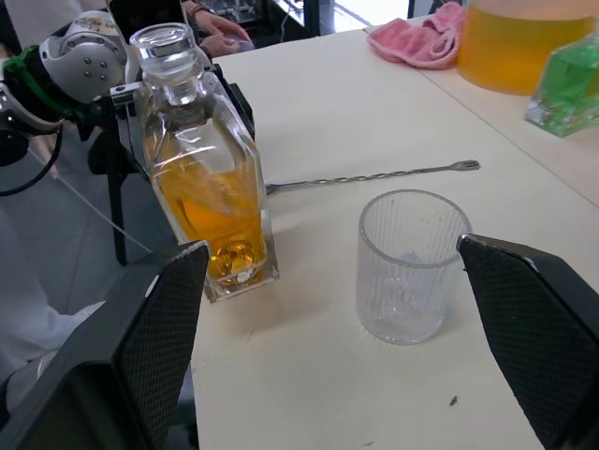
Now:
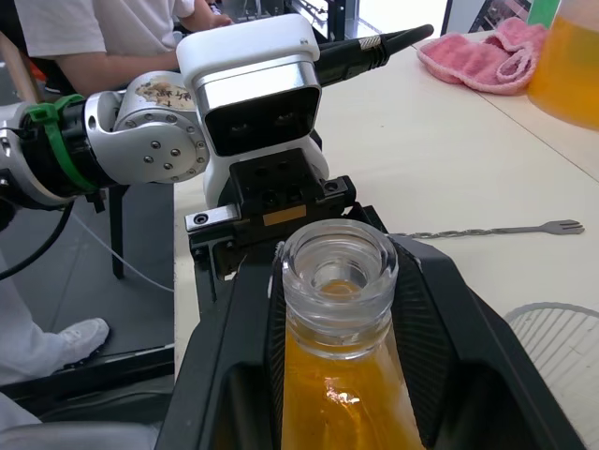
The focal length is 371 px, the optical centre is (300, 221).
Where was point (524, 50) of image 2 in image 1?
[449, 30]
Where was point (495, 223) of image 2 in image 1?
[415, 166]
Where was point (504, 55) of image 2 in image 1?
[436, 36]
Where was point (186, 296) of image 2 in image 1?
hidden
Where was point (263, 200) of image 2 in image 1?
hidden
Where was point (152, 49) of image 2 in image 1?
hidden
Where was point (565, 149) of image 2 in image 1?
[479, 109]
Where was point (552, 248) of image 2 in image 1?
[455, 180]
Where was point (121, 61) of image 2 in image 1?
hidden
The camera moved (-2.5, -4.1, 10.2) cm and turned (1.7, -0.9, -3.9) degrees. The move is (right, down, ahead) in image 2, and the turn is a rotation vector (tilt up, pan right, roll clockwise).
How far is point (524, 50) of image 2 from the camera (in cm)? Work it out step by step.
In image 1: (449, 30)
Lens distortion: small
Without the rotation = (449, 30) rotated by (-1.7, 0.9, 3.9) degrees = (466, 53)
Disparity in x = 466 − 524 = -58 px
Pixels from centre = 466 − 300 = 166 px
Depth = (focal length × move right − pixels from centre × move ahead) / disparity = (371 × (-2.5) − 166 × 10.2) / (-58) = (-927.5 − 1693.2) / (-58) = -2620.7 / (-58) = 45.2 cm
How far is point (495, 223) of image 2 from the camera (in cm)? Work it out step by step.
In image 1: (415, 166)
Lens distortion: small
Without the rotation = (415, 166) rotated by (-1.7, 0.9, 3.9) degrees = (424, 185)
Disparity in x = 424 − 495 = -71 px
Pixels from centre = 424 − 300 = 124 px
Depth = (focal length × move right − pixels from centre × move ahead) / disparity = (371 × (-2.5) − 124 × 10.2) / (-71) = (-927.5 − 1264.8) / (-71) = -2192.3 / (-71) = 30.9 cm
